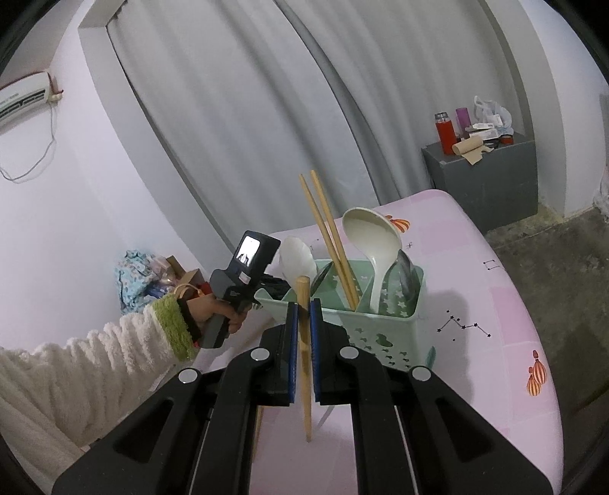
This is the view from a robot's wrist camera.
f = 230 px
pixel (476, 115) distance from viewpoint ... 78.9 centimeters
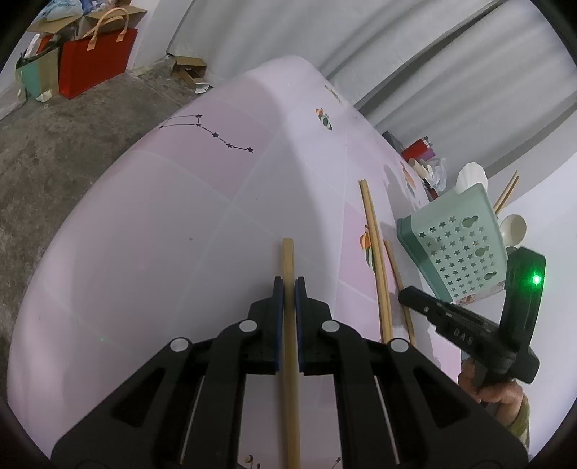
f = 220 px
pixel (278, 71) distance from viewpoint ... 31.3 centimeters
